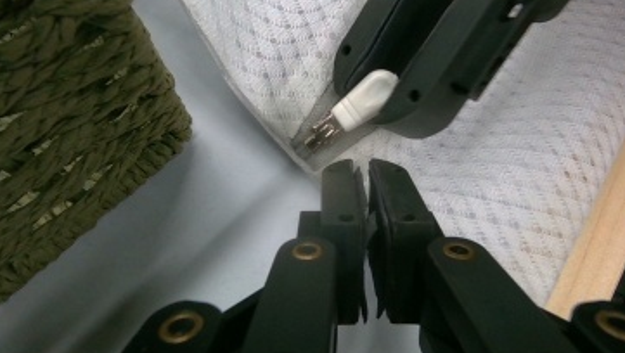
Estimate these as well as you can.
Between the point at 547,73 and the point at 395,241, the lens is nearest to the point at 395,241.
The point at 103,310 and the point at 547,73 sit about 7 inches from each other.
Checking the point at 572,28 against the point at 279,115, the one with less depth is the point at 279,115.
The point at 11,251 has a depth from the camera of 3 inches.
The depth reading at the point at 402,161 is 5 inches.
